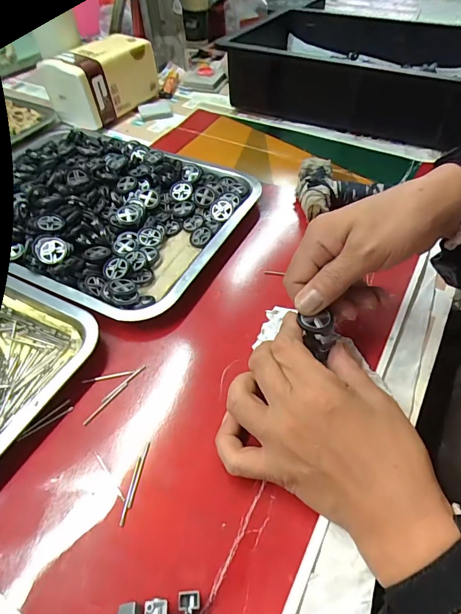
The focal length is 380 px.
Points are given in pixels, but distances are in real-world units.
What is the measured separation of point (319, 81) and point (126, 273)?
0.390 meters

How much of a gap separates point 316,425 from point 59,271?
276 millimetres

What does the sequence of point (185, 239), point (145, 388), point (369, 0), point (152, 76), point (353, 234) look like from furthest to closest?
point (369, 0)
point (152, 76)
point (185, 239)
point (145, 388)
point (353, 234)

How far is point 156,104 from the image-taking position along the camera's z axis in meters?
0.630

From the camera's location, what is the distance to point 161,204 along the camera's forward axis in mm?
462

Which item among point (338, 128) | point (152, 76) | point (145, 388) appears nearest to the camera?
point (145, 388)

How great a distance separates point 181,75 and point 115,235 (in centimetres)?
43.6

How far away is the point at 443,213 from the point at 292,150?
32.2cm

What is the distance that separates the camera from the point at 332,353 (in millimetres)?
296

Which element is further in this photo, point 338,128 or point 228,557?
point 338,128

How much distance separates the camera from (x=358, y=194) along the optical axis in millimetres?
445

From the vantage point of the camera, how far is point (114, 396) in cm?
31.1

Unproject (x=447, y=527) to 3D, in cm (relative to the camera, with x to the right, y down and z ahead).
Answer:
(11.5, 11.7, 20.2)

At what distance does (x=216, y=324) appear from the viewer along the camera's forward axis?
350mm

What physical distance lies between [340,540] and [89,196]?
16.29 inches

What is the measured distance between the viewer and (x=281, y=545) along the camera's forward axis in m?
0.241

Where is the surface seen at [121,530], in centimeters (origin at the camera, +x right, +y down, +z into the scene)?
(-7.1, 14.6, 24.8)

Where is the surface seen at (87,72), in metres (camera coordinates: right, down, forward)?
(-0.205, -0.337, 0.545)

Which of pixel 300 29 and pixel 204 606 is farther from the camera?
pixel 300 29

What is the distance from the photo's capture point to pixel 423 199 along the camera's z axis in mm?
258

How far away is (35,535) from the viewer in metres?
0.250

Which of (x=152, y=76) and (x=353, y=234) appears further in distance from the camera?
(x=152, y=76)

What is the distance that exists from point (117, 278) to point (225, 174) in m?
0.205
